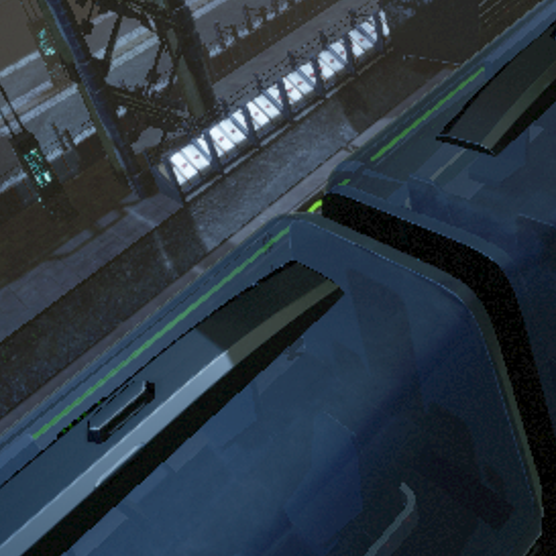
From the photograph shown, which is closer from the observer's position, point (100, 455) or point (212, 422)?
point (100, 455)

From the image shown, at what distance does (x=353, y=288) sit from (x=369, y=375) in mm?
1350

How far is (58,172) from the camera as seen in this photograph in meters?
16.5

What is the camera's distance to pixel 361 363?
23.2 feet

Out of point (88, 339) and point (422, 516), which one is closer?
point (422, 516)

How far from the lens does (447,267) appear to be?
18.8 ft

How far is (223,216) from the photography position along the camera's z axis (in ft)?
49.9

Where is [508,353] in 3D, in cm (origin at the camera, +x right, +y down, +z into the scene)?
(188, 58, 593)

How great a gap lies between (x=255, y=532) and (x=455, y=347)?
7.50 ft

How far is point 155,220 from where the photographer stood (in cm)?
1460

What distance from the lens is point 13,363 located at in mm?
13030

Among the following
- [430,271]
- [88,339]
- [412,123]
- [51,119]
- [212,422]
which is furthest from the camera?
[51,119]

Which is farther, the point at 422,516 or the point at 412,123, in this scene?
the point at 412,123

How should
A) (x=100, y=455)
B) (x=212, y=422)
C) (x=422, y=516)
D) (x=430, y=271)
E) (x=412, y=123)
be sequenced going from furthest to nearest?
1. (x=412, y=123)
2. (x=422, y=516)
3. (x=212, y=422)
4. (x=430, y=271)
5. (x=100, y=455)

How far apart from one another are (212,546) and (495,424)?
2.58 metres

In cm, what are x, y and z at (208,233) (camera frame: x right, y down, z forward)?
(-167, -111, 1498)

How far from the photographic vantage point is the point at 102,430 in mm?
4212

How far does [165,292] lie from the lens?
13.4m

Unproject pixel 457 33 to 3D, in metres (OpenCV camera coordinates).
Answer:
(4.17, -5.87, 15.46)

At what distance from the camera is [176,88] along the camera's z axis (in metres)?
18.0

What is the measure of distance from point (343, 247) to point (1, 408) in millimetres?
9641

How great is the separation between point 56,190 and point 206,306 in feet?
15.5

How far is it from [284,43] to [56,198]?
9.09 meters
